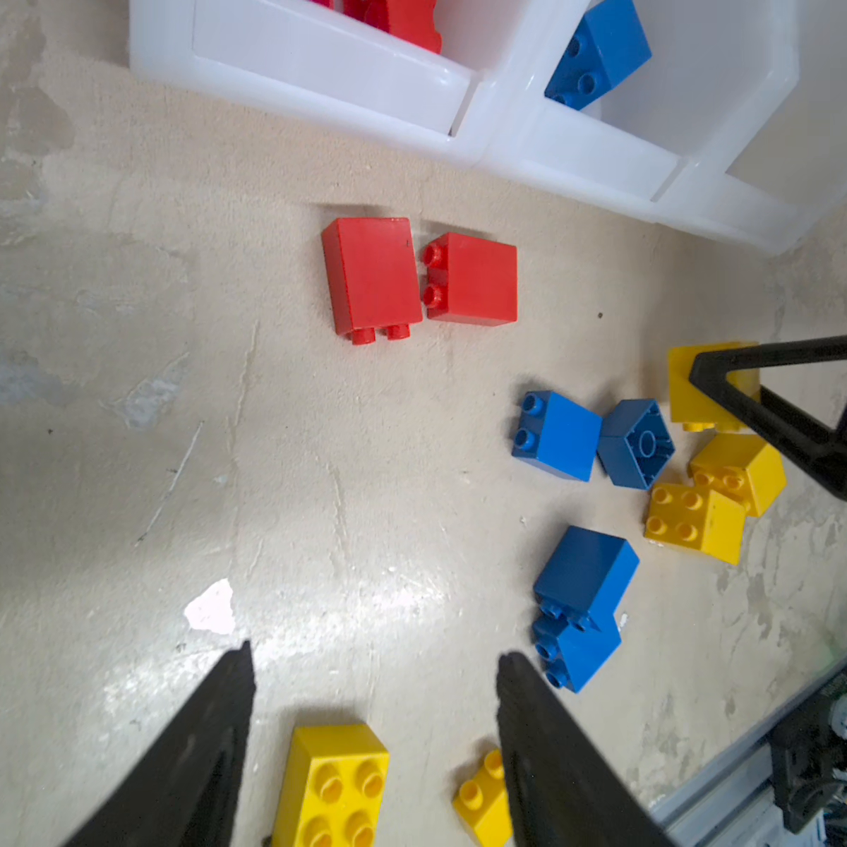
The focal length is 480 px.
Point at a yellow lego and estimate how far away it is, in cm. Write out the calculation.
Position in the image: (337, 757)
Opposite edges: (284, 779), (382, 798)
Size in the image = sqrt((382 - 284)^2 + (798 - 779)^2) = 100 px
Real size ≈ 3.5 cm
Depth = focal length * real size / size in the image = 480 * 3.5 / 100 = 16.8 cm
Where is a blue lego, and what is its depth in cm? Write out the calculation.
Position in the image: (558, 428)
Opposite edges: (549, 471), (566, 399)
Size in the image = sqrt((566 - 549)^2 + (471 - 399)^2) = 74 px
Real size ≈ 3.3 cm
Depth = focal length * real size / size in the image = 480 * 3.3 / 74 = 21.4 cm
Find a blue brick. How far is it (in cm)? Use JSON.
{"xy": [634, 439], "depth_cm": 24.5}
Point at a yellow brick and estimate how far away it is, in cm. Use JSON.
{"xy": [483, 801], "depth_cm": 20.5}
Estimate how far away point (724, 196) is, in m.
0.242
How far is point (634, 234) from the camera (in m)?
0.277
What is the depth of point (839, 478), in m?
0.196
